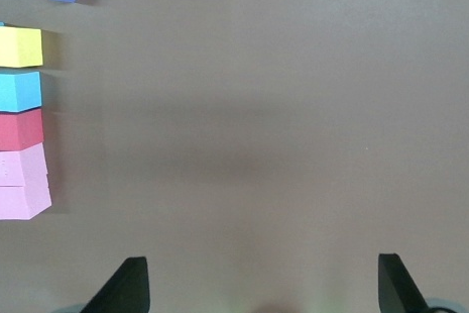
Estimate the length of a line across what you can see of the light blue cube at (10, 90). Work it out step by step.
Actual span: about 6.5 cm
Endpoints: (10, 71), (10, 111)
Span in pixels = 111 - 71 = 40 px
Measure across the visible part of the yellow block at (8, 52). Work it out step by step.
Actual span: about 6.0 cm
Endpoints: (8, 67), (10, 27)
Span in pixels = sqrt((10 - 8)^2 + (67 - 27)^2) = 40 px
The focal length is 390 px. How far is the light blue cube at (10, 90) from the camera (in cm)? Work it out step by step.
Depth = focal length * actual span / span in pixels = 390 * 6.5 / 40 = 63.4 cm
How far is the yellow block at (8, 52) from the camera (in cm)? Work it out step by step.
Depth = focal length * actual span / span in pixels = 390 * 6.0 / 40 = 58.5 cm
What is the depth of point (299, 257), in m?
0.718
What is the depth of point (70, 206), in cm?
71.4
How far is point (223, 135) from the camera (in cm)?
67.5
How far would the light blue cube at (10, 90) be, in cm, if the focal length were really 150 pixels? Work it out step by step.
Depth = focal length * actual span / span in pixels = 150 * 6.5 / 40 = 24.4 cm
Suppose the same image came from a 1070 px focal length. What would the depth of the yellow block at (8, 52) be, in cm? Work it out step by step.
Depth = focal length * actual span / span in pixels = 1070 * 6.0 / 40 = 160.5 cm
